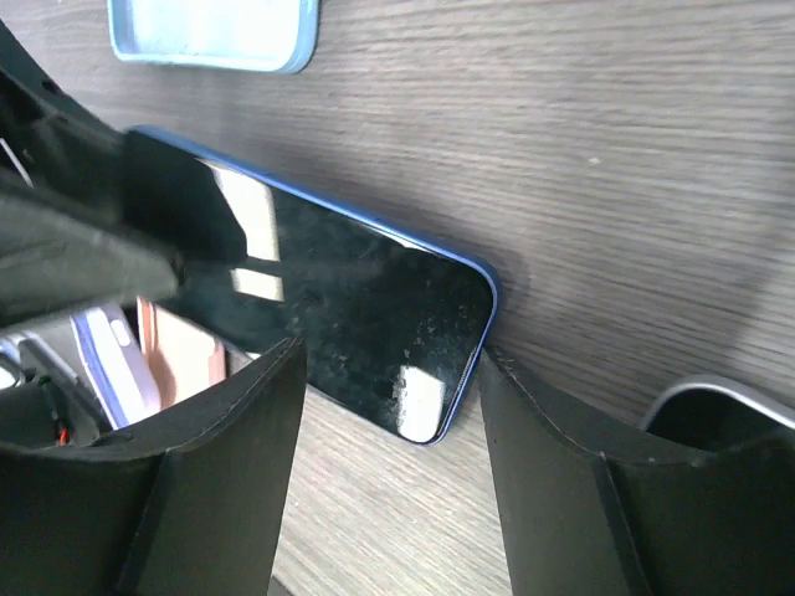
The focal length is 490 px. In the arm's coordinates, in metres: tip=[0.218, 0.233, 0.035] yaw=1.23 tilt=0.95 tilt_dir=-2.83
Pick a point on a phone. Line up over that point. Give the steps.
Phone: pixel (390, 309)
Where the gripper would land: (404, 351)
Gap right in the picture ≈ -0.003 m
Gap up in the picture ≈ 0.013 m
Picture right, in the arm's axes = (cos(yaw), sin(yaw)) = (cos(1.23), sin(1.23)) = (0.334, 0.942)
Picture up, in the arm's axes = (-sin(yaw), cos(yaw)) = (-0.942, 0.334)
Move = gap right · picture right + gap up · picture up = -0.003 · (0.334, 0.942) + 0.013 · (-0.942, 0.334) = (-0.013, 0.002) m
Goal = tip + move = (0.218, 0.233) + (-0.013, 0.002) = (0.205, 0.235) m
Distance to move = √((-0.013)² + 0.002²) = 0.013 m
Lined up already (within 0.02 m)? 0.013 < 0.02, so yes
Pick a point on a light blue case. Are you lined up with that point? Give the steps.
Light blue case: pixel (266, 36)
Where the gripper would land: (404, 351)
Gap right in the picture ≈ -0.082 m
Gap up in the picture ≈ 0.113 m
Picture right, in the arm's axes = (cos(yaw), sin(yaw)) = (cos(1.23), sin(1.23)) = (0.334, 0.942)
Picture up, in the arm's axes = (-sin(yaw), cos(yaw)) = (-0.942, 0.334)
Move = gap right · picture right + gap up · picture up = -0.082 · (0.334, 0.942) + 0.113 · (-0.942, 0.334) = (-0.134, -0.040) m
Goal = tip + move = (0.218, 0.233) + (-0.134, -0.040) = (0.084, 0.193) m
Distance to move = √((-0.134)² + (-0.040)²) = 0.140 m
Lined up (within 0.02 m)? 0.140 ≥ 0.02, so no
